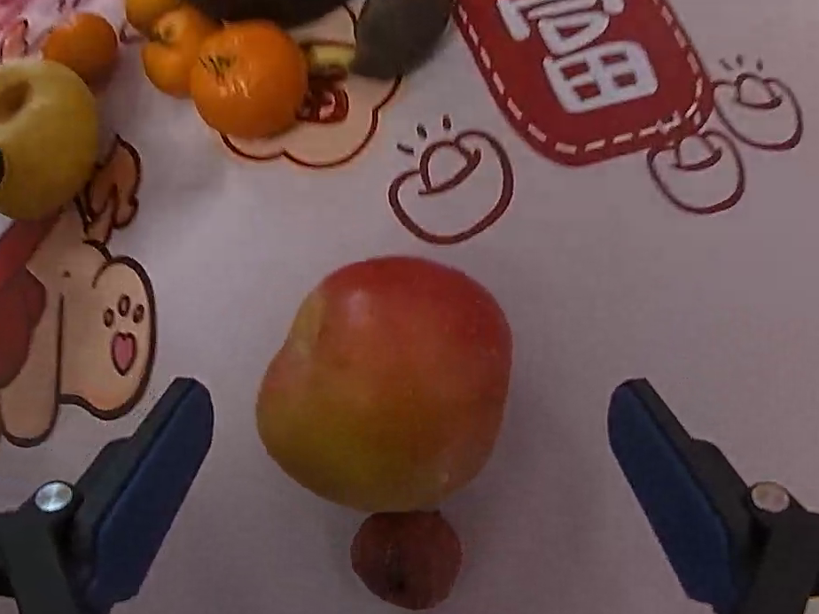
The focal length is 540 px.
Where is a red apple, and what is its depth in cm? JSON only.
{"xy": [387, 384], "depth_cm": 11.3}
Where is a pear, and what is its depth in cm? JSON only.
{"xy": [31, 137], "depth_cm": 17.1}
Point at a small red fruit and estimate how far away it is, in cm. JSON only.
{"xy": [407, 558], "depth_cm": 12.8}
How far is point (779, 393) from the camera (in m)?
0.147
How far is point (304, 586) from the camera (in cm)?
15.0
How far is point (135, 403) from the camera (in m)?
0.179
